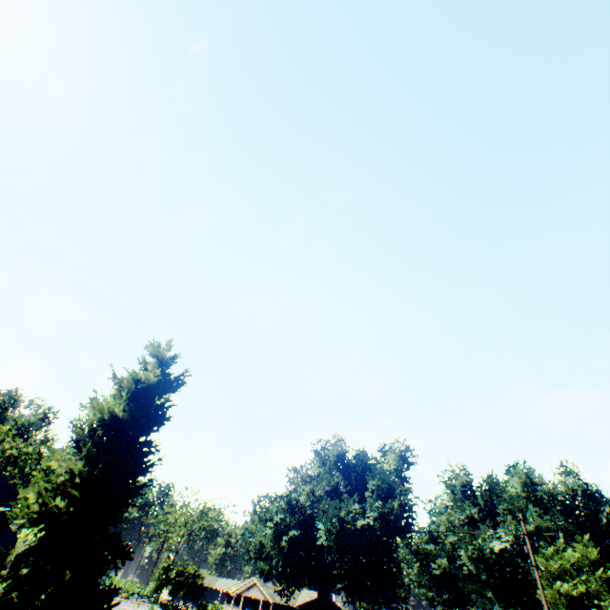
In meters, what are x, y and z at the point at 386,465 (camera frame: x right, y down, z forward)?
(10.15, 20.01, 38.00)

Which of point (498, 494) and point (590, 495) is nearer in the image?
point (498, 494)

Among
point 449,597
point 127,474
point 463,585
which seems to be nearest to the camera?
point 127,474

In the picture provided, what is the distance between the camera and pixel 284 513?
3672 cm

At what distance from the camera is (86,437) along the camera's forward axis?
1683cm

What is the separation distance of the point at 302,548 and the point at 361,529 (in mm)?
7247

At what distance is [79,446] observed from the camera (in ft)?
53.2

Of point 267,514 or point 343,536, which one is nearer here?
point 343,536

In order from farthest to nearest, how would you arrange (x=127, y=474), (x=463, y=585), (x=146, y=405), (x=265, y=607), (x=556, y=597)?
(x=265, y=607)
(x=463, y=585)
(x=556, y=597)
(x=146, y=405)
(x=127, y=474)

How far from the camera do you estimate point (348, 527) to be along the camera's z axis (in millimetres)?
30672

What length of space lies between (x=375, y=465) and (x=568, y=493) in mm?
48100

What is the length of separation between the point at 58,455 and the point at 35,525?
301cm

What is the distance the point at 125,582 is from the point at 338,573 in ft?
238

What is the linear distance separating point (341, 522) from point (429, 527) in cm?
2861

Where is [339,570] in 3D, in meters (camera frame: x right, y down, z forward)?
(3.96, 30.22, 34.72)

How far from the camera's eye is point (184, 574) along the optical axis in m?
55.2

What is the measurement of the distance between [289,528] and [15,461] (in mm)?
56884

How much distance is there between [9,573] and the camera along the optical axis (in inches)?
472

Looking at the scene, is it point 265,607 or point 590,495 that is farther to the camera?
point 590,495

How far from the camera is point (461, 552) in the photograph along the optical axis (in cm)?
4384

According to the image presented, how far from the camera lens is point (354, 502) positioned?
125 ft

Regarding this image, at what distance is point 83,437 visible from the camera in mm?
16734

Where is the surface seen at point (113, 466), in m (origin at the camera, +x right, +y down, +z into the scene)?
(-9.70, 8.20, 15.48)
